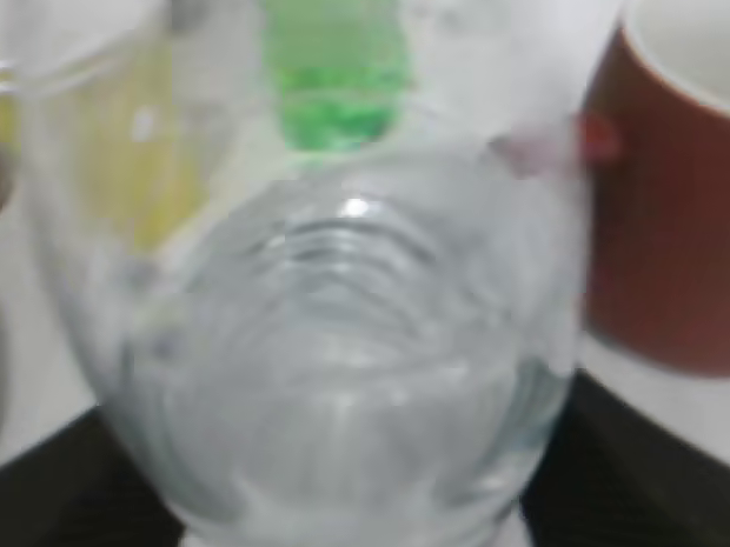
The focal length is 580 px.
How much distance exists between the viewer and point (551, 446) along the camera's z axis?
3.40 inches

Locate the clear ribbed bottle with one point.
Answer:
(337,345)

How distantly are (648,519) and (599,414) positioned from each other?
25 mm

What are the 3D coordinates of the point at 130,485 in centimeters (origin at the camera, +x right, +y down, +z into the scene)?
(-2.9, 2.6, 7.4)

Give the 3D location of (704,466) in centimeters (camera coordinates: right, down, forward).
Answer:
(4.2, 2.4, 7.3)

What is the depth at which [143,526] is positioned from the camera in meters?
0.08

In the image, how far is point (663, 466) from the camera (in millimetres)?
72

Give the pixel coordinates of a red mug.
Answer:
(678, 226)

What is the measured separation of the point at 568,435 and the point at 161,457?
5.8cm

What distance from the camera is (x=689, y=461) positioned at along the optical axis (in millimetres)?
75

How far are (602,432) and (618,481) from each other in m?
0.01

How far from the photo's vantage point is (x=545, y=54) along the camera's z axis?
1.077 feet

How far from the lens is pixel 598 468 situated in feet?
0.24

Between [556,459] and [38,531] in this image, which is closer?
[38,531]

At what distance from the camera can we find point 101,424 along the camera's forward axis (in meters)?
0.09

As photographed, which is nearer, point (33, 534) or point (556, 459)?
point (33, 534)

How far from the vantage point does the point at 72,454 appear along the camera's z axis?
0.08 m
